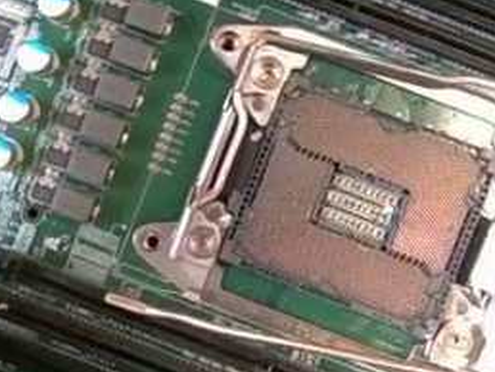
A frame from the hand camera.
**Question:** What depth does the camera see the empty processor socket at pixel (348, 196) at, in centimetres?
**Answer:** Depth: 19.6 centimetres.

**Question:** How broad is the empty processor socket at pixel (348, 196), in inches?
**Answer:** Probably around 2.2 inches.

